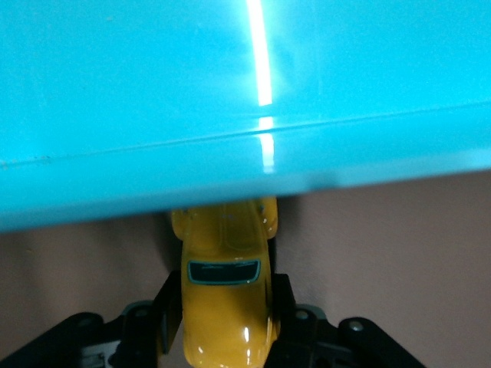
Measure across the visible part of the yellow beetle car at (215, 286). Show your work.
Physical size ≈ 3.8 cm
Endpoints: (181, 290), (270, 282)
Size in pixels = √((270 - 181)² + (290 - 282)²) = 89 px
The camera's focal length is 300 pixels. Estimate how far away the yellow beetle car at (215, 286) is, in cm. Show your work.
Distance from the camera = focal length × physical size / size in pixels = 300 × 3.8 / 89 = 12.8 cm
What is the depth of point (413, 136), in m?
0.157
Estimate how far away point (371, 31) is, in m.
0.148
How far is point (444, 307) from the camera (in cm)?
18.1
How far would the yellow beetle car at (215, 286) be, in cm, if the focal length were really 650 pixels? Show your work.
Distance from the camera = focal length × physical size / size in pixels = 650 × 3.8 / 89 = 27.8 cm
